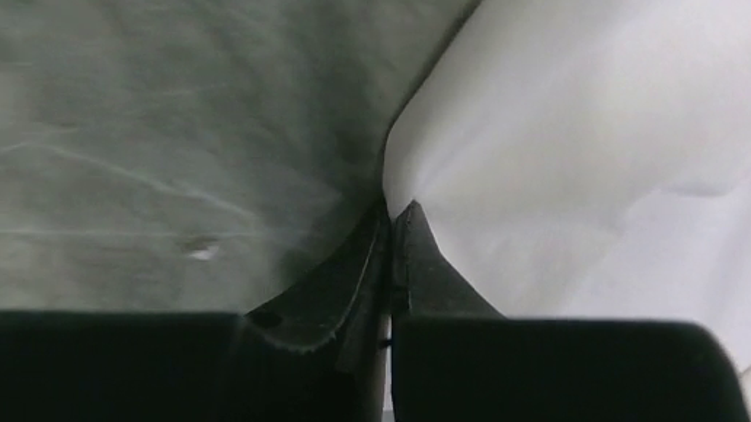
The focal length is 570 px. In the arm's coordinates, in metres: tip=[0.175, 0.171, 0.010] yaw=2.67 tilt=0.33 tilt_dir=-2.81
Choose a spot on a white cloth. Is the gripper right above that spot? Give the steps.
White cloth: pixel (590, 152)
Going straight down, the gripper lands at: (394, 208)
Gap right in the image: about 0.053 m
Gap up in the image: about 0.011 m
Image right, in the arm's axes = (cos(yaw), sin(yaw)) = (cos(2.67), sin(2.67)) = (-0.891, 0.454)
Image up, in the arm's axes = (-sin(yaw), cos(yaw)) = (-0.454, -0.891)
Move = gap right * image right + gap up * image up = 0.053 * (-0.891, 0.454) + 0.011 * (-0.454, -0.891) = (-0.052, 0.014) m
Target = tip + move = (0.175, 0.171) + (-0.052, 0.014) = (0.123, 0.185) m
Length of the move = sqrt((-0.052)^2 + 0.014^2) = 0.054 m
Lined up (within 0.02 m)? 0.054 >= 0.02, so no
